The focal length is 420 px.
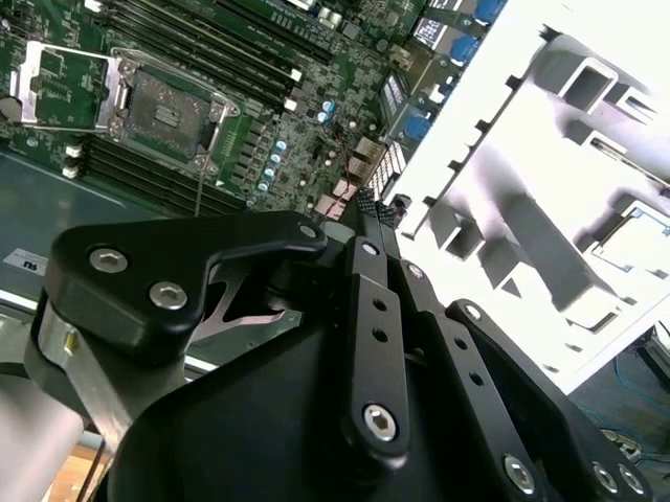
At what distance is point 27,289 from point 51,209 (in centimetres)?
9.5

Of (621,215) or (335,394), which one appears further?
(621,215)

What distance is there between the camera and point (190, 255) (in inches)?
3.35

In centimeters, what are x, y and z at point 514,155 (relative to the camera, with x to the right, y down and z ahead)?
(15.6, -8.1, 35.5)

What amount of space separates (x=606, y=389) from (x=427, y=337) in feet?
6.69

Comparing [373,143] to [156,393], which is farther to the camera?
[373,143]

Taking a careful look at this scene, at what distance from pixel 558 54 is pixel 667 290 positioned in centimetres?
29.1

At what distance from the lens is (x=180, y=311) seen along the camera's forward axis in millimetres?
72

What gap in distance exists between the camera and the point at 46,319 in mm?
77

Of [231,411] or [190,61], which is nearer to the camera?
[231,411]

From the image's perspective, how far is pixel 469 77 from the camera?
17.0 cm

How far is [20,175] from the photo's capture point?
33.8 centimetres

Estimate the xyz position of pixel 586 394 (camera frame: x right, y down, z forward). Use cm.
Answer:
(106.6, 61.4, 172.8)

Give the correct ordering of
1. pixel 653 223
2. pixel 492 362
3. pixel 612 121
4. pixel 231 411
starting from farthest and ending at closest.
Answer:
pixel 653 223, pixel 612 121, pixel 492 362, pixel 231 411

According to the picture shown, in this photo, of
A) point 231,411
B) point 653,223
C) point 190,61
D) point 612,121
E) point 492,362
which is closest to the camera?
point 231,411

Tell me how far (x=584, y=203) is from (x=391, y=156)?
21.0 centimetres

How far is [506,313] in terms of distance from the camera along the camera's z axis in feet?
1.49

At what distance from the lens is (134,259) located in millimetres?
77

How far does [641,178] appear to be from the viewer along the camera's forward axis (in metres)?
0.36

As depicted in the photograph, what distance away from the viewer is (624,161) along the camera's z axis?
0.35m

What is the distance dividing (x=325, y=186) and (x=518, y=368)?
27.7cm

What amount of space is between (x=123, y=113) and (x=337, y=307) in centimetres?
31.0

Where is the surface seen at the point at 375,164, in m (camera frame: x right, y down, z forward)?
(0.033, -0.066, 0.323)
